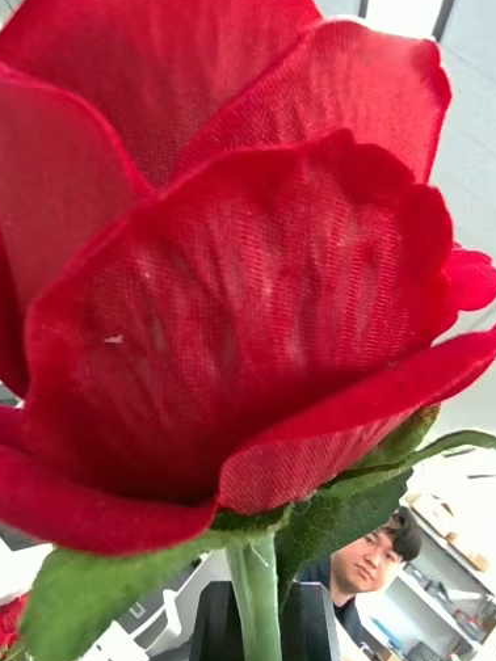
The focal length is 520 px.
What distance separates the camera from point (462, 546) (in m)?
5.165

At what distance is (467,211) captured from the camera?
267.8 cm

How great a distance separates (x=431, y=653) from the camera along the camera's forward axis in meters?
4.871

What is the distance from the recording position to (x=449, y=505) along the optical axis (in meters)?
5.425

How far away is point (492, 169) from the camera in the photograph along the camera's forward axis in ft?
7.625

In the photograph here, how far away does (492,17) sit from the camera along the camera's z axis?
1.768 m

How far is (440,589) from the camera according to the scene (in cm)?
515.7

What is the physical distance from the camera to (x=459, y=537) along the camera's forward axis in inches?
205.99
